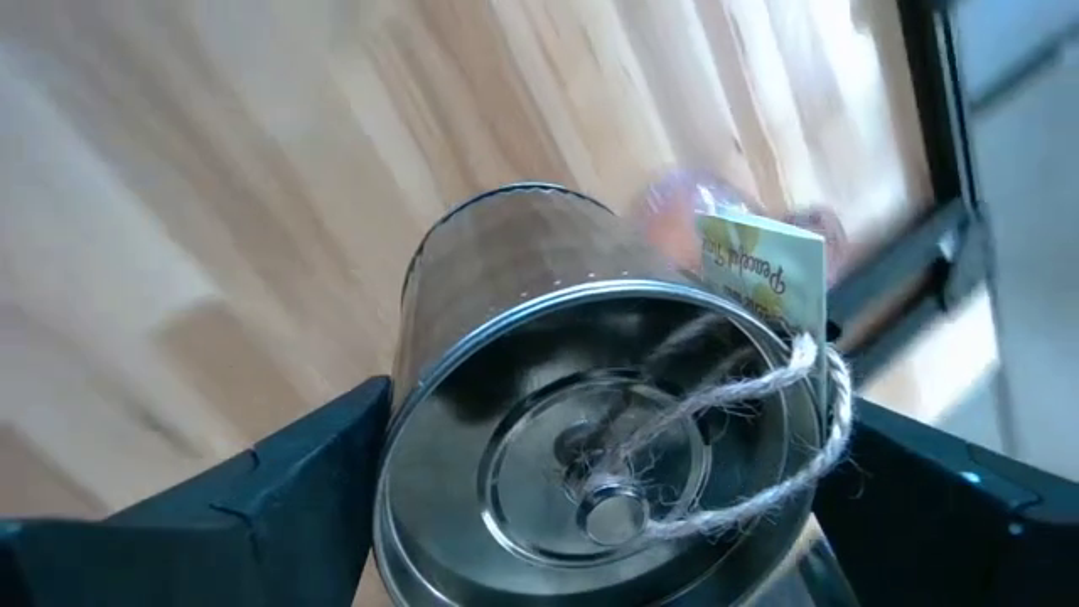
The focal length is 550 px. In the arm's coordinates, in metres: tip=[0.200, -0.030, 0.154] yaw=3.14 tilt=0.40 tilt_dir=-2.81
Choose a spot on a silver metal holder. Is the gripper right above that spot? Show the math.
Silver metal holder: at (601, 422)
Spot straight below the gripper: (603, 396)
Error right in the image ~ -0.010 m
Error up in the image ~ 0.004 m
Image right, in the arm's axes = (cos(yaw), sin(yaw)) = (cos(3.14), sin(3.14)) = (-1.000, 0.002)
Image up, in the arm's axes = (-sin(yaw), cos(yaw)) = (-0.002, -1.000)
Move = error right * image right + error up * image up = -0.010 * (-1.000, 0.002) + 0.004 * (-0.002, -1.000) = (0.010, -0.004) m
New position = tip + move = (0.200, -0.030) + (0.010, -0.004) = (0.210, -0.034) m
Length of the move = sqrt(0.010**2 + (-0.004)**2) = 0.011 m
Lined up (within 0.02 m)? 0.011 < 0.02, so yes
